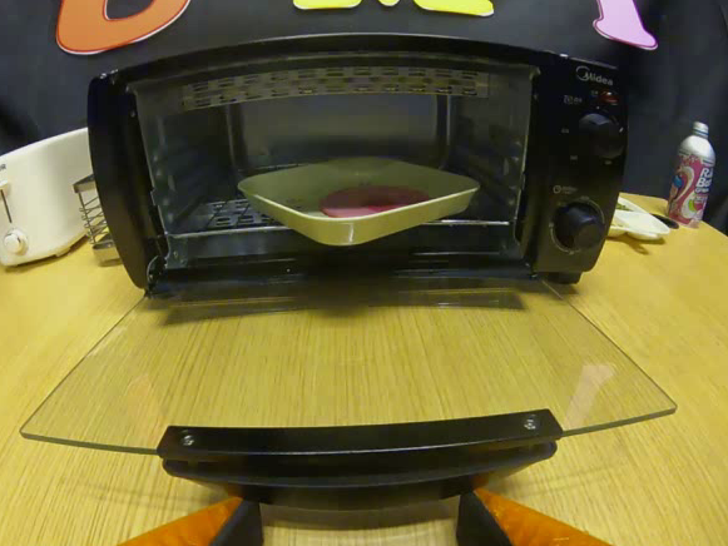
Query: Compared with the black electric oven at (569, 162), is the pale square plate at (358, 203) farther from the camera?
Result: Yes.
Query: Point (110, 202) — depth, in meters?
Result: 0.212 meters.
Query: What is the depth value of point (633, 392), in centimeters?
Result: 16.9 centimeters.
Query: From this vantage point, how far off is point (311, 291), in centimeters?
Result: 26.7 centimeters.
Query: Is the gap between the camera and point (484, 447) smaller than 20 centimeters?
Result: Yes.
